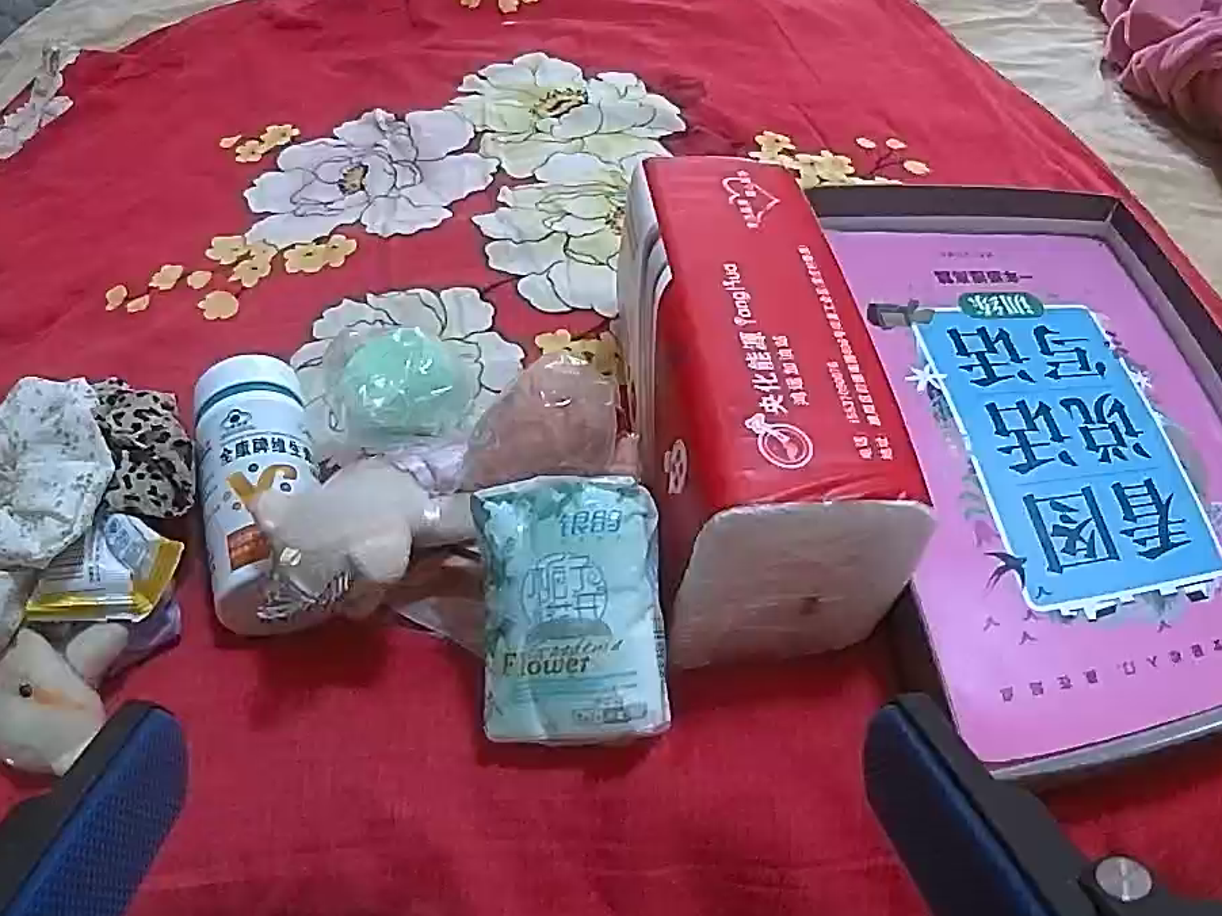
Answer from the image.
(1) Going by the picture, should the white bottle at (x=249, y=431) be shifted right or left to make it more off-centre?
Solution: Left.
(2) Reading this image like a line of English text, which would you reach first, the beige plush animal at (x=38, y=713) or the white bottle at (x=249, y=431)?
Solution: The beige plush animal.
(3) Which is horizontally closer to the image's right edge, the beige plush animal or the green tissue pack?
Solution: The green tissue pack.
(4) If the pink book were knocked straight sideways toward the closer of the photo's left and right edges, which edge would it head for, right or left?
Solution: Right.
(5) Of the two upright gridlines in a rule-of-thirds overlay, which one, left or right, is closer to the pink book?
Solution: Right.
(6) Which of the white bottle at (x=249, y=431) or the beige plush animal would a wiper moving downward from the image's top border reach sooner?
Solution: The white bottle.
